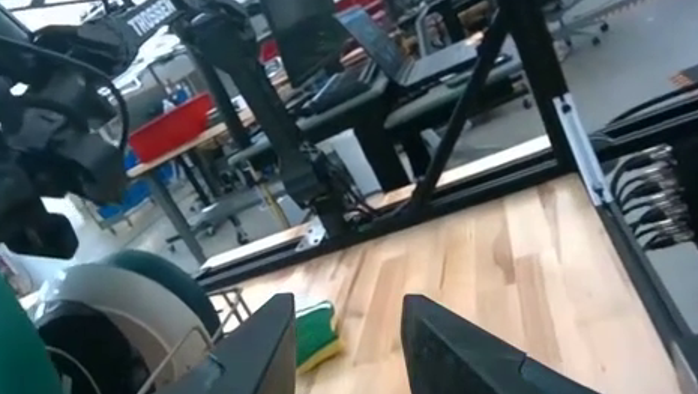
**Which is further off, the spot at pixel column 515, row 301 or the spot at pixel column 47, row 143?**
spot at pixel column 515, row 301

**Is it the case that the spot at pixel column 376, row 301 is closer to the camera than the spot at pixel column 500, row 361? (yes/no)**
no

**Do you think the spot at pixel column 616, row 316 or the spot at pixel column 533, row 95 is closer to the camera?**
spot at pixel column 616, row 316

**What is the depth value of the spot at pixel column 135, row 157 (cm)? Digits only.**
307.5

